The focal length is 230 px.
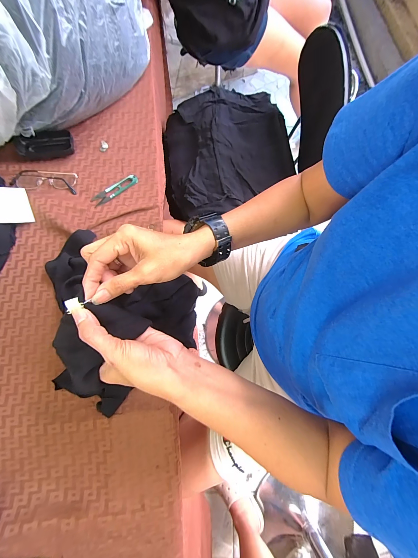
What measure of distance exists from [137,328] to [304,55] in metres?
0.719

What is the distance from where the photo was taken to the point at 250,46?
687 mm

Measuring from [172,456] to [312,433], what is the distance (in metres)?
0.217

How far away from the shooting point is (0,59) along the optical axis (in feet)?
1.045

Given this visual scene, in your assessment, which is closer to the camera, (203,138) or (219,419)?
(219,419)

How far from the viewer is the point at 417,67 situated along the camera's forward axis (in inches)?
7.09

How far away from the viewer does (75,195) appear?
1.528 ft

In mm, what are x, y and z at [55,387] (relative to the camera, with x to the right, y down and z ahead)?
(-249, 174, 378)

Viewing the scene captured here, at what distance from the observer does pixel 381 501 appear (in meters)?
0.197

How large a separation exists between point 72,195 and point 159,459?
1.637ft

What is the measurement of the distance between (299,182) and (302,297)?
0.167m

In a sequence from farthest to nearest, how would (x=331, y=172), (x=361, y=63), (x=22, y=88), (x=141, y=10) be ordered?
1. (x=361, y=63)
2. (x=141, y=10)
3. (x=22, y=88)
4. (x=331, y=172)

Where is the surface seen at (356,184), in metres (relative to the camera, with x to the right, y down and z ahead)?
(0.164, -0.106, 0.250)

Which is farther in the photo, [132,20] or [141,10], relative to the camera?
[141,10]

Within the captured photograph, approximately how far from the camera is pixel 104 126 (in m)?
0.504

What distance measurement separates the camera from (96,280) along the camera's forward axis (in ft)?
0.795

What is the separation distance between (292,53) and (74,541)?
1.306 m

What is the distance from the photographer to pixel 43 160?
1.558 ft

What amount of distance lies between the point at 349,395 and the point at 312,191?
25.1cm

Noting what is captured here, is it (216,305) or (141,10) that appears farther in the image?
(216,305)

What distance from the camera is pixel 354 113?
251mm

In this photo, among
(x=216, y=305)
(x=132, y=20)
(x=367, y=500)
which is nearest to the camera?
(x=367, y=500)

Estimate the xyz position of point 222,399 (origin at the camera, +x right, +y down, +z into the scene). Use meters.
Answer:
(0.014, 0.125, 0.244)
